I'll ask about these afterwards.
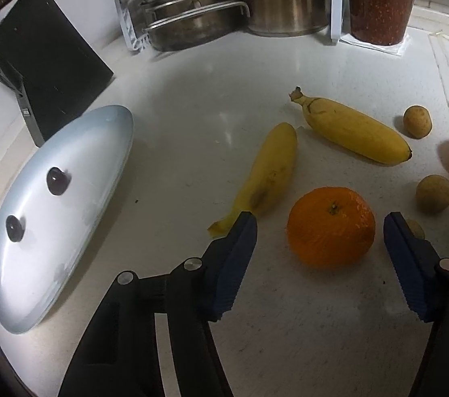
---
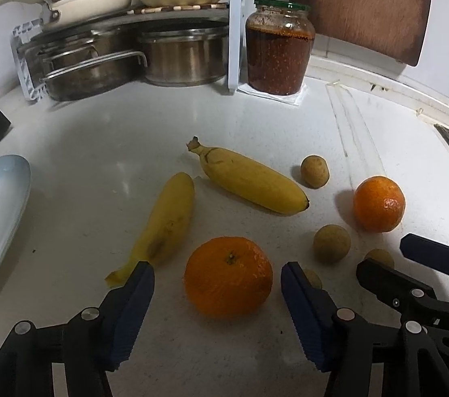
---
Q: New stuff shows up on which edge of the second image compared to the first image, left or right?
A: Right.
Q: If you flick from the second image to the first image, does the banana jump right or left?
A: Right.
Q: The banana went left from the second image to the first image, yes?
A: No.
